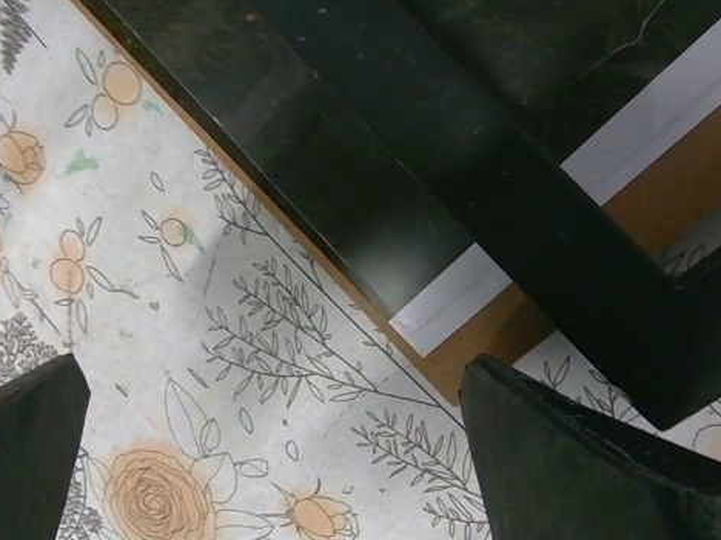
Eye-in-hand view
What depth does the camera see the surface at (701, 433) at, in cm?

Around 15.4 centimeters.

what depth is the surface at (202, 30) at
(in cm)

Roughly 16.1 centimeters from the viewpoint.

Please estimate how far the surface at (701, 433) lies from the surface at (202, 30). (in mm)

Approximately 147 millimeters.

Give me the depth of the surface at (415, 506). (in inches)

Around 7.0 inches.

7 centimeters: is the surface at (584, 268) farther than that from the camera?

Yes.

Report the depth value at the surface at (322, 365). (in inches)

Maybe 7.0 inches.

